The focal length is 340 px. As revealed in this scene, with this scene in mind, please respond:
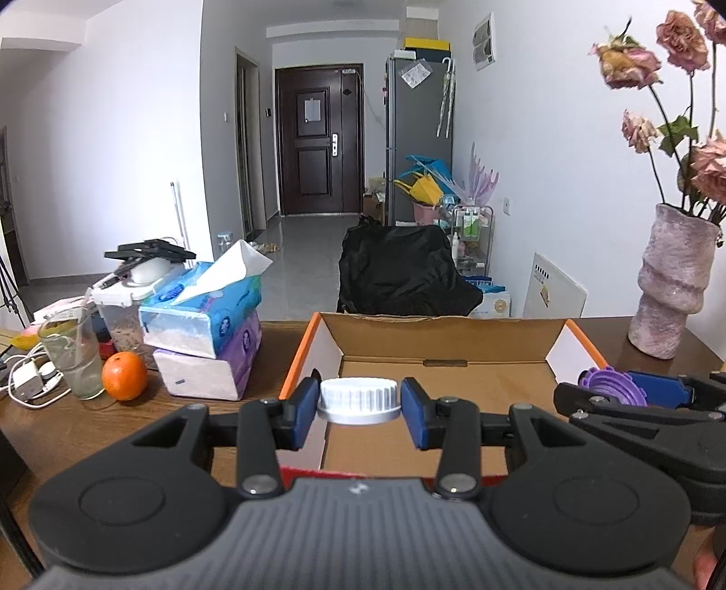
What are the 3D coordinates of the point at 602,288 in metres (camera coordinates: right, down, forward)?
(0.795, -0.046, 0.912)

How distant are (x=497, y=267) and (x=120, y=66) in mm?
3316

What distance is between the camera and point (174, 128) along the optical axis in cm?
208.9

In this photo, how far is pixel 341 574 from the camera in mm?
38

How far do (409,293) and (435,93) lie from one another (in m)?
2.024

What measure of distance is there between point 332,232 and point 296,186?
1.181m

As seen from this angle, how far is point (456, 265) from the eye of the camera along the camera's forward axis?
2012 mm

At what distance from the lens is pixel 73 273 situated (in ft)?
8.463

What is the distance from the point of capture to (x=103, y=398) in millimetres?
346

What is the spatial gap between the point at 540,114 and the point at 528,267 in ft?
2.384

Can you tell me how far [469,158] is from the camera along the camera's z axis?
7.372ft

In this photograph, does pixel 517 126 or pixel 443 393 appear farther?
pixel 517 126

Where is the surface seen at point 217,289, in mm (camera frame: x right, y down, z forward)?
(-155, -14, 345)

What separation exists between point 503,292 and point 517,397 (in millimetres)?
1403

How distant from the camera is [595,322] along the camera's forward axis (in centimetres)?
51.7

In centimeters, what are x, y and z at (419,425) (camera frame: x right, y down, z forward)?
(1.9, 4.0, 10.4)

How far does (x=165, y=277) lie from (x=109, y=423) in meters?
0.202

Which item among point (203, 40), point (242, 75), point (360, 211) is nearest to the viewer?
point (203, 40)

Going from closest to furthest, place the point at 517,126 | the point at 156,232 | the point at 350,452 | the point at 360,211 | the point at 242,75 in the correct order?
the point at 350,452 < the point at 517,126 < the point at 156,232 < the point at 242,75 < the point at 360,211

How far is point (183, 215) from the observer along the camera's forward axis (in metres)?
2.413

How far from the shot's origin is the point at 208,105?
2.210 meters

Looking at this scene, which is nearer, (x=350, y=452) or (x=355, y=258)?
(x=350, y=452)

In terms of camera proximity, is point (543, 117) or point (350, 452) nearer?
point (350, 452)
